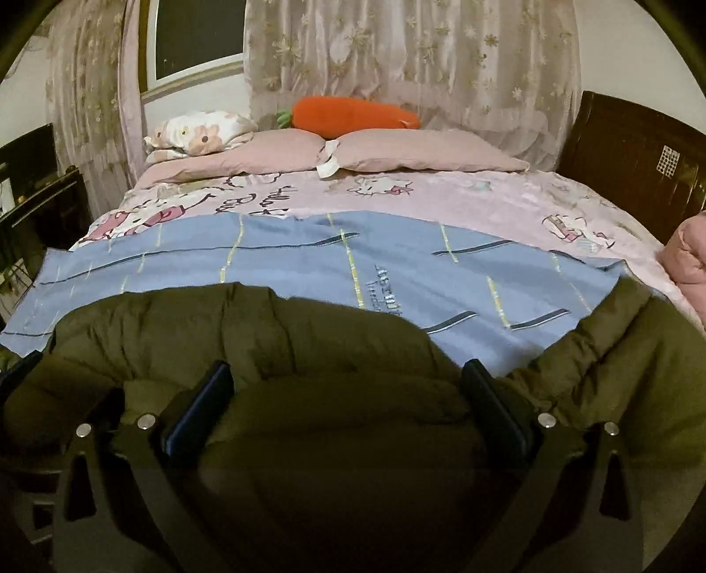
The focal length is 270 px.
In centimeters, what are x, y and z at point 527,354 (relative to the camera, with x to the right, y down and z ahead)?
(15.6, 5.8, 19.6)

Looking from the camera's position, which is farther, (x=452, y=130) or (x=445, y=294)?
(x=452, y=130)

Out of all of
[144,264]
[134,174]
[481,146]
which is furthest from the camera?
[134,174]

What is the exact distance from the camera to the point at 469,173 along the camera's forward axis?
72.2cm

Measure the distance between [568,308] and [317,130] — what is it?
3.055 ft

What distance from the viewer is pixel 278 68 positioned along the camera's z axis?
30.86 inches

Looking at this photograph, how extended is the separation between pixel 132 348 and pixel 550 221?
26.55 inches

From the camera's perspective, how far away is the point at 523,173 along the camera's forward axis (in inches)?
30.84

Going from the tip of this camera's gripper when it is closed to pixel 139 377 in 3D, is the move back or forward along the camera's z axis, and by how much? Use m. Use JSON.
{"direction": "back", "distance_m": 0.019}

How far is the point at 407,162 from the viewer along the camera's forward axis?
2.237 ft

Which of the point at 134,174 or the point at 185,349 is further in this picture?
the point at 134,174

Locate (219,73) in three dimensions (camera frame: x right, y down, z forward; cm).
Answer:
(-56.0, -92.6, 80.0)

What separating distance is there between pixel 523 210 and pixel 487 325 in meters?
0.424

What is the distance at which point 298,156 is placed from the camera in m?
0.718

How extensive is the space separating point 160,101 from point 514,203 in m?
1.461

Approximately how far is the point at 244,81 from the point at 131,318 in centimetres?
117.7

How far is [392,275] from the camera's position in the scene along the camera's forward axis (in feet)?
0.965

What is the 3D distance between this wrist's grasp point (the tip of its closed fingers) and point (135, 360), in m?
0.120

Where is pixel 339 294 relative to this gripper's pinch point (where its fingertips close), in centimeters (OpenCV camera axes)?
(-1.1, -2.9, 14.7)

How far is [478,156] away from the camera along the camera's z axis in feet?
2.484

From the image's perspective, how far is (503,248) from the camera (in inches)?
13.23

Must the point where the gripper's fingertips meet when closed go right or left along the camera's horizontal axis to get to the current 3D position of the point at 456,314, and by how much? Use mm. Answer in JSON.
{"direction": "right", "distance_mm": 99}

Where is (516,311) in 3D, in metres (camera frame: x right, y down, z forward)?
(0.170, 0.025, 0.239)

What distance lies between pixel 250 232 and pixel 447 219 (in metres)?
0.317

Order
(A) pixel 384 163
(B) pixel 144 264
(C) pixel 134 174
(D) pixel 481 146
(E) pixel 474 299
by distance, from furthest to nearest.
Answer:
(C) pixel 134 174
(D) pixel 481 146
(A) pixel 384 163
(B) pixel 144 264
(E) pixel 474 299

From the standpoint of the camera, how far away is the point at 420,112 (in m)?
0.941
